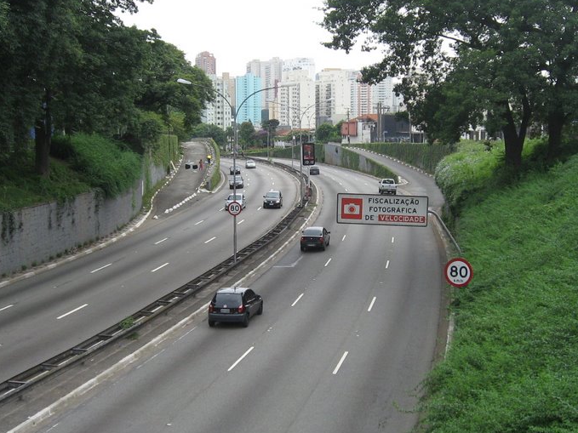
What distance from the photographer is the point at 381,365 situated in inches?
858

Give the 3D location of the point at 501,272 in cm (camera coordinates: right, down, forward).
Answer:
(674, 178, 2224)

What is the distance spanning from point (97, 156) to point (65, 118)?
969 cm

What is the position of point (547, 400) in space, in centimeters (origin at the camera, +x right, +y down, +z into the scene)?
(434, 309, 1175)

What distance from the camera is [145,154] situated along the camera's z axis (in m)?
65.1

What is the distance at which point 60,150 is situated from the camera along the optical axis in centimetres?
4934

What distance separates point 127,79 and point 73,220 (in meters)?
9.02

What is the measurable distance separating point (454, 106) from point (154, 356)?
19.5 m

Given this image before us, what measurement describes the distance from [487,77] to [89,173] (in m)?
26.8

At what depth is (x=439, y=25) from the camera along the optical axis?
3452cm

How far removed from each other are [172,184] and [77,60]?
3808 cm

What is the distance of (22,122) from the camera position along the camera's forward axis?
34.8 meters

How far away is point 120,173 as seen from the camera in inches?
1963

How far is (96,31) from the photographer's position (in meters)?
41.5

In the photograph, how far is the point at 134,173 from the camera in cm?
5424

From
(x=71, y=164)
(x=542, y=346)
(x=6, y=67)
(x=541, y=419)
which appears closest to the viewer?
(x=541, y=419)

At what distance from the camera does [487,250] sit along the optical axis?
26.0m

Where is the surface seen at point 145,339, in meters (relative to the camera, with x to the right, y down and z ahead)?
(-4.81, 4.17, 24.27)

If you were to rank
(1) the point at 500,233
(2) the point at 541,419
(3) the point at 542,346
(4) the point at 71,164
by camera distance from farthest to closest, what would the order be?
(4) the point at 71,164 > (1) the point at 500,233 > (3) the point at 542,346 > (2) the point at 541,419

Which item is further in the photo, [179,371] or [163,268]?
[163,268]

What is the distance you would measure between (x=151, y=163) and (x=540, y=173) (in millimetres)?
43252

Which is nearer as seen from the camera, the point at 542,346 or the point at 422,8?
the point at 542,346

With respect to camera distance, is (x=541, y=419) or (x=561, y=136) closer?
(x=541, y=419)
